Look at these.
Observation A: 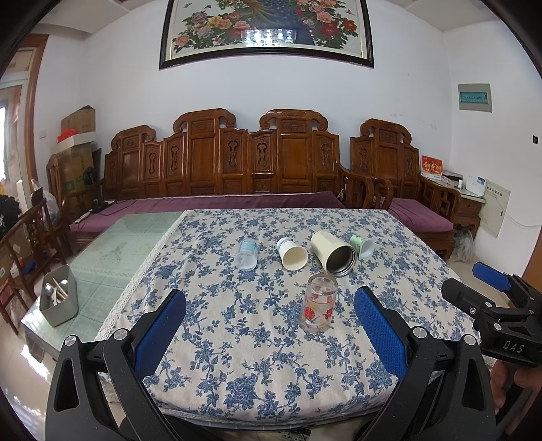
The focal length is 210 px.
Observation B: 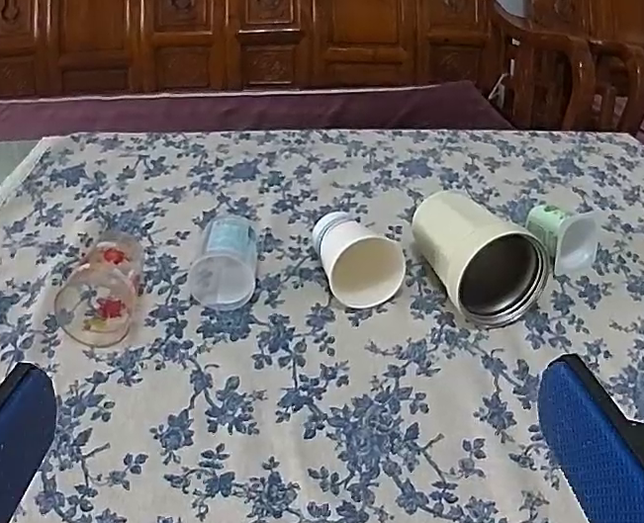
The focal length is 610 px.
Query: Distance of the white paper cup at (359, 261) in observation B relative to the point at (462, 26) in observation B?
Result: 1174 millimeters
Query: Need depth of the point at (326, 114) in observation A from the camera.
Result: 1429 millimeters
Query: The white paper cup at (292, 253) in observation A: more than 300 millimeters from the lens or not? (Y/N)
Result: Y
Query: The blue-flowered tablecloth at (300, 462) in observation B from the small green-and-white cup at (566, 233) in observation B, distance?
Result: 356 millimeters
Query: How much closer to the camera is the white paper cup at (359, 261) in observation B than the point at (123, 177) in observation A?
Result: 979 millimeters
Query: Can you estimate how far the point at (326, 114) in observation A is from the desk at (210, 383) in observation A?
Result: 1735 millimeters
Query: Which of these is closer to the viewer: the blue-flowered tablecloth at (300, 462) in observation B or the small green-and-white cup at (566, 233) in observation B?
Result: the blue-flowered tablecloth
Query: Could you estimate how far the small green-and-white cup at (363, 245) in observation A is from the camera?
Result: 572 millimeters
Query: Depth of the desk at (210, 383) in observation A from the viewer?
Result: 258 millimeters
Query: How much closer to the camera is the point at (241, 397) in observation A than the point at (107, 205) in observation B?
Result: 455 millimeters
